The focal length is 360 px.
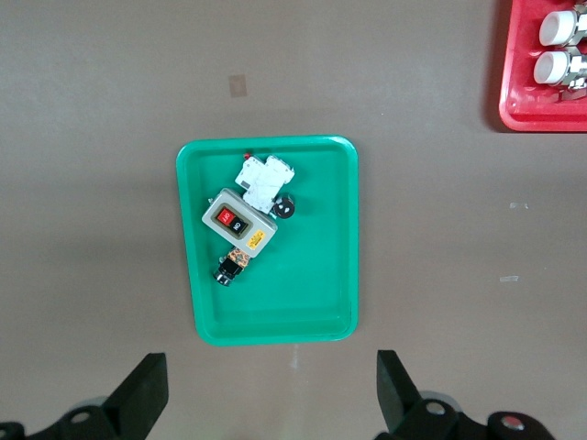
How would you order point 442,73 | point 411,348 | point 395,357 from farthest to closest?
1. point 411,348
2. point 442,73
3. point 395,357

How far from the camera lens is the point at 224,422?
664mm

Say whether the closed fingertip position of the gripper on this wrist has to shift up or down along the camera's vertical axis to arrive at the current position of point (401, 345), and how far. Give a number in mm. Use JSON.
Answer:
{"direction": "down", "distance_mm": 153}

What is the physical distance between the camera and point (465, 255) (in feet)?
1.926

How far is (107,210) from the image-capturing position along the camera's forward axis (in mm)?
557

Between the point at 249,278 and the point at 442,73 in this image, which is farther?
the point at 249,278

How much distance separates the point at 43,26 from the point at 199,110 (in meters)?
0.236

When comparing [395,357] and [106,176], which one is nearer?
[395,357]

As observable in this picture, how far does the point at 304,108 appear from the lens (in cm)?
52.3

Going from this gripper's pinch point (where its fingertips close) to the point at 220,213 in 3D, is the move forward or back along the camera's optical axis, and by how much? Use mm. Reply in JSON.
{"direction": "forward", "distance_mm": 343}

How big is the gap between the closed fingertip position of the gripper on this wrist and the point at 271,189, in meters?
0.371

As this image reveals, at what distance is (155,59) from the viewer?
502 millimetres

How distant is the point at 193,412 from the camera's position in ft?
2.156

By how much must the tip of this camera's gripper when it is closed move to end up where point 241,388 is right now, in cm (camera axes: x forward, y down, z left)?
(48.1, 23.7, 8.9)

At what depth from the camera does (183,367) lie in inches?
24.89

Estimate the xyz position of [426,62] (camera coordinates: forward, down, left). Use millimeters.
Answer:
(509, -233, -187)

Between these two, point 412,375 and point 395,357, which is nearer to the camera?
point 395,357

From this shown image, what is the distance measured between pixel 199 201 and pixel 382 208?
11.26 inches

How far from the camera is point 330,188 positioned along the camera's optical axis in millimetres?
553

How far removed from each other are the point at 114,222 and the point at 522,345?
0.733 metres

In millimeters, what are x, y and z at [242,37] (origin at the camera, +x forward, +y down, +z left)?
(497, -263, 76)

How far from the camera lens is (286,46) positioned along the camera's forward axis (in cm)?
50.1

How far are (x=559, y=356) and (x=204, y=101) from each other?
0.753 meters

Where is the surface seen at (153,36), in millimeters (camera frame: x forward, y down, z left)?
(494, -264, 200)

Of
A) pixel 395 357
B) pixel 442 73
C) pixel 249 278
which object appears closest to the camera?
pixel 395 357

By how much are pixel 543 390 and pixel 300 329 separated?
478 millimetres

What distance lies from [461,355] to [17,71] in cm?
84.1
